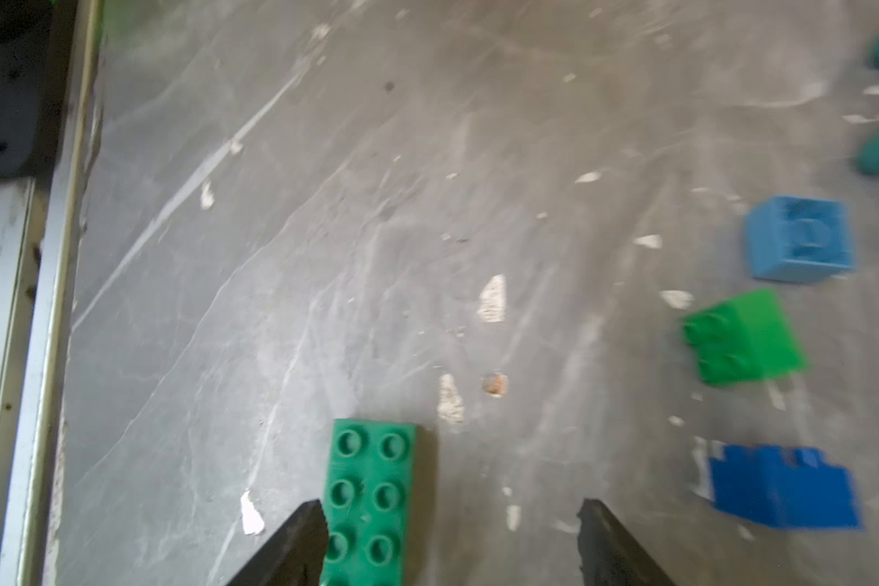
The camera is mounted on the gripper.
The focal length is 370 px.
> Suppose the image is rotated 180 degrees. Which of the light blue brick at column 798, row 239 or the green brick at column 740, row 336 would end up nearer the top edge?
the green brick
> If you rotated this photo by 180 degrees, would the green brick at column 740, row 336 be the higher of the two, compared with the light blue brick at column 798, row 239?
yes
